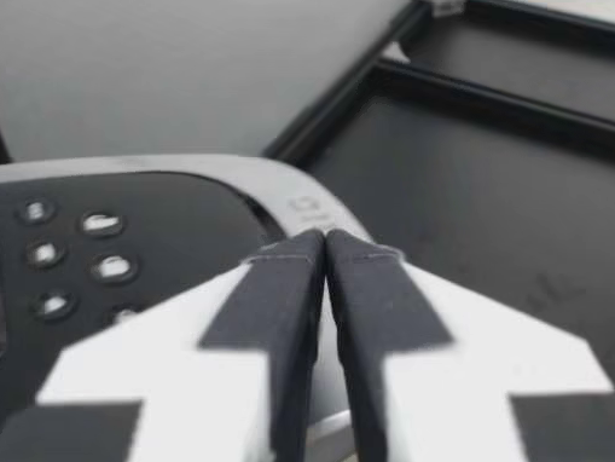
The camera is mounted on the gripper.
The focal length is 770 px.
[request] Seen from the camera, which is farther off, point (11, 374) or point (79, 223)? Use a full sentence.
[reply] Checking point (11, 374) against point (79, 223), the farther from the camera turns out to be point (79, 223).
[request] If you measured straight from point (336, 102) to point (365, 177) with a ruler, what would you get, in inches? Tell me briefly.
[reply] Point (336, 102) and point (365, 177) sit about 2.9 inches from each other.
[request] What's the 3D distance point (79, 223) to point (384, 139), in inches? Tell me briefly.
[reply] The distance separating point (79, 223) and point (384, 139) is roughly 18.7 inches.
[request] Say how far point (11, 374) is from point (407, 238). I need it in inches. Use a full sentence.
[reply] Taking depth into account, point (11, 374) and point (407, 238) are 17.2 inches apart.
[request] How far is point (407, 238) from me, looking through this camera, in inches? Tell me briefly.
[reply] The photo places point (407, 238) at a depth of 22.3 inches.
